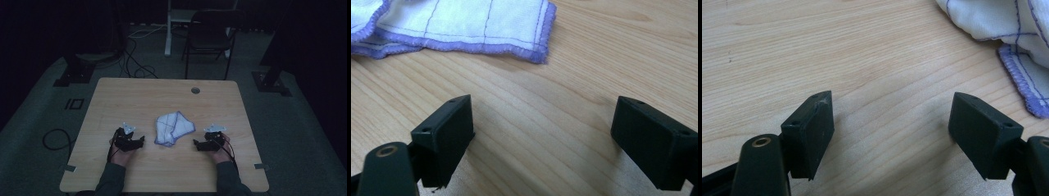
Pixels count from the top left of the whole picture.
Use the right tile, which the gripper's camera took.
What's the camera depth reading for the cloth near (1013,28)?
It's about 115 mm away.
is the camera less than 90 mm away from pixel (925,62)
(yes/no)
No
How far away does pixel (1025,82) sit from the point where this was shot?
The camera is 116 mm from pixel (1025,82).
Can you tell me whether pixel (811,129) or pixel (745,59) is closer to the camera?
It looks like pixel (811,129) is nearer.
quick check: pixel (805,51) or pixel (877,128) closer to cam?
Closer: pixel (877,128)
